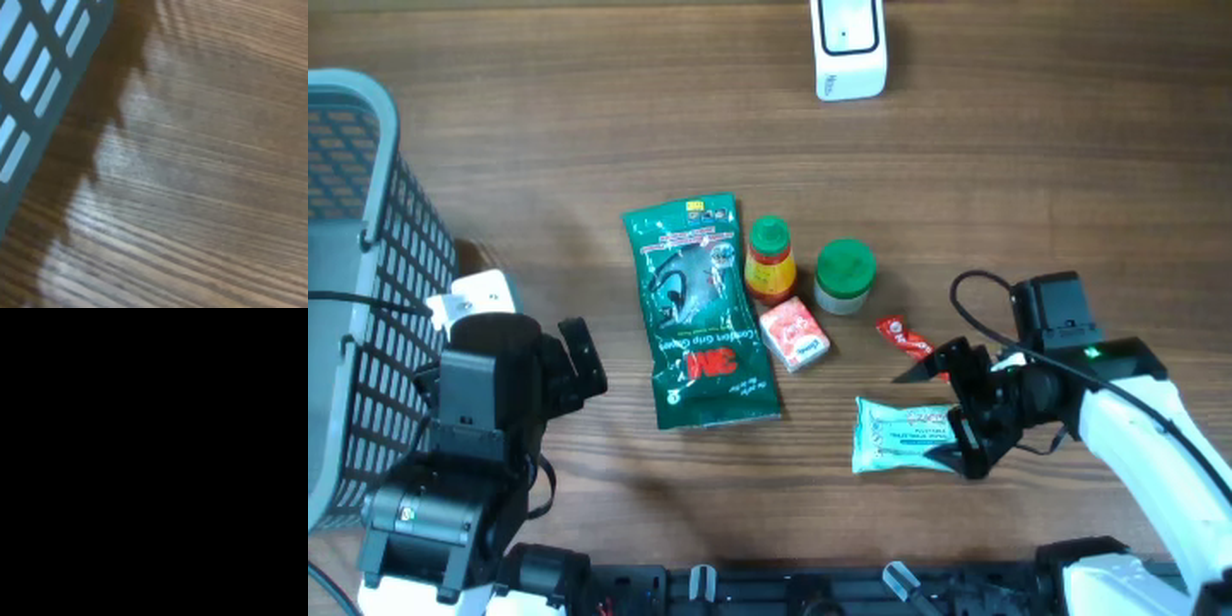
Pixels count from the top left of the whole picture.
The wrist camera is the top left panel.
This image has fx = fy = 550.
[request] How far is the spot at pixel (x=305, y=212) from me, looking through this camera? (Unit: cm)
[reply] Its depth is about 30.2 cm.
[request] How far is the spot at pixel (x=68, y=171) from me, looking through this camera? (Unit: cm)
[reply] Its depth is about 33.7 cm.
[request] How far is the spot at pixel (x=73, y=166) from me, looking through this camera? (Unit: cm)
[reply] Its depth is about 33.8 cm.
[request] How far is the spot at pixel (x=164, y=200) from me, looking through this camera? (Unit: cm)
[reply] Its depth is about 32.1 cm.
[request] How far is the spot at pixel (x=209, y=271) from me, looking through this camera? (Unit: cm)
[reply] Its depth is about 30.2 cm.
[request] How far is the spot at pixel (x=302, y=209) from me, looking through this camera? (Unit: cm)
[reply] Its depth is about 30.2 cm.
